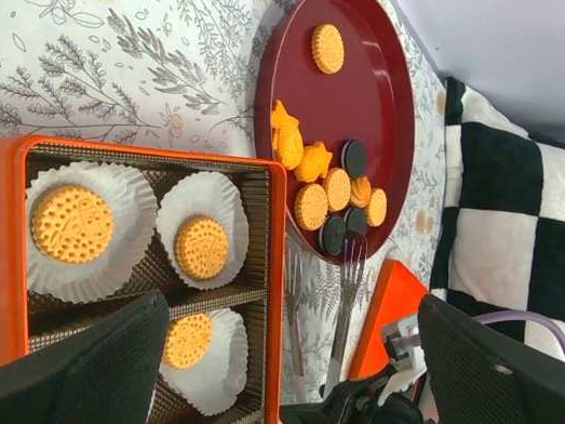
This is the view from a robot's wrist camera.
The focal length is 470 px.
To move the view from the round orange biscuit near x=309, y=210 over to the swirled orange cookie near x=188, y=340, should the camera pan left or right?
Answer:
left
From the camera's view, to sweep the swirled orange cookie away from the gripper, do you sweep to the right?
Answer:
no
